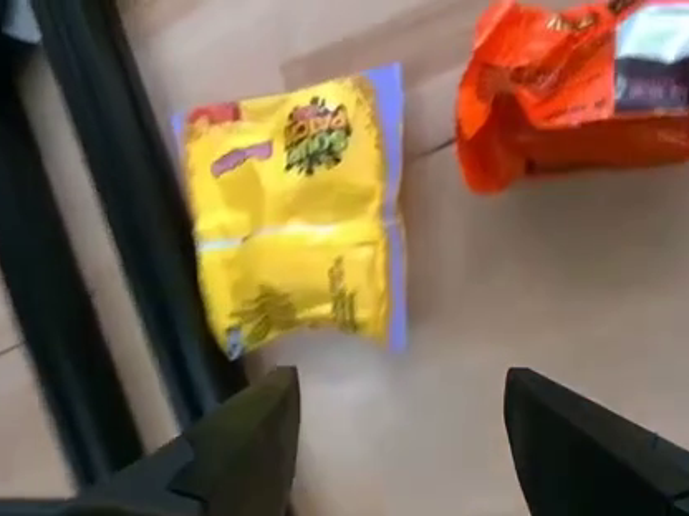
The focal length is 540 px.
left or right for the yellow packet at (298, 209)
left
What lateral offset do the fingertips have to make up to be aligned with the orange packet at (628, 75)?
right: 2.0 inches
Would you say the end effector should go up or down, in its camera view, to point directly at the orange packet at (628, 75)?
up
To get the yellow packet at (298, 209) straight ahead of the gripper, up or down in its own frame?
up
